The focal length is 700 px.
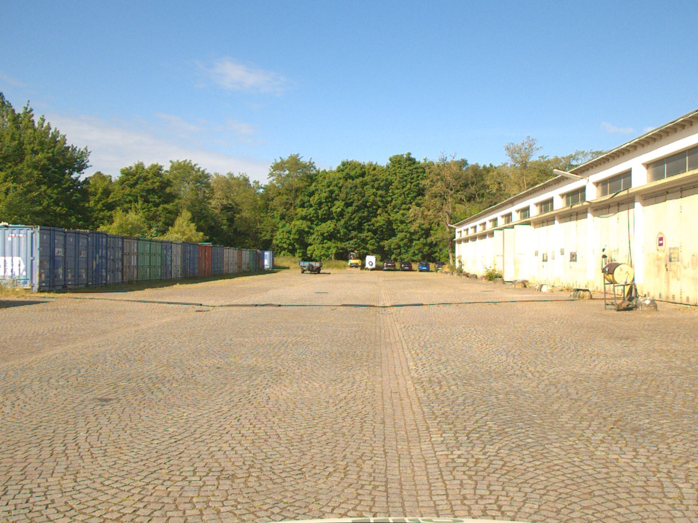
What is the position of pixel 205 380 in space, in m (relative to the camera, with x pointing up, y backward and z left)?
(-1.46, -9.11, 1.84)

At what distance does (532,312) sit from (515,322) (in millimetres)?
2907

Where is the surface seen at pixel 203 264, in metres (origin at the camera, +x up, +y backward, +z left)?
(-0.21, -57.53, 11.76)

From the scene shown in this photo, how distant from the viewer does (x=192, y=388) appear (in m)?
8.47

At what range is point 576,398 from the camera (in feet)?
25.6

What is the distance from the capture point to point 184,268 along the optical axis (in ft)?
169

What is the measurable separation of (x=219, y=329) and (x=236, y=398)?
342 inches

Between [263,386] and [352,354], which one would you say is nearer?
[263,386]

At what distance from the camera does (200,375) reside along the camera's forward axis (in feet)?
31.0

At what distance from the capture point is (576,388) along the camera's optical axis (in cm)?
839

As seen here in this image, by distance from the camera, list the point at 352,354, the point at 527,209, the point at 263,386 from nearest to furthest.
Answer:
the point at 263,386
the point at 352,354
the point at 527,209

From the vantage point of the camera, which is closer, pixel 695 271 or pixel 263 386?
pixel 263 386

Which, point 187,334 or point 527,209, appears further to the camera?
point 527,209

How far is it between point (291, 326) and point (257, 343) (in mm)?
3797

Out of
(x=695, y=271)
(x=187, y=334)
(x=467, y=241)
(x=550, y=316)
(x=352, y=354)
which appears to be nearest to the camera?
(x=352, y=354)

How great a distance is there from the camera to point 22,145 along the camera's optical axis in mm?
70314

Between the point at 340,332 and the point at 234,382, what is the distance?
688 cm

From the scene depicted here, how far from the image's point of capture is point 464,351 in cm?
1234

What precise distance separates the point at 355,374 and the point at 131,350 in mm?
4838

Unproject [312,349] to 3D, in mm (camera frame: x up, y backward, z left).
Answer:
(-1490, -12527, 649)

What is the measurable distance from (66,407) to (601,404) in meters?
5.62

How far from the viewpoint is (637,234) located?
2629 cm

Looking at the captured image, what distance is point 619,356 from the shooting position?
11.0 m
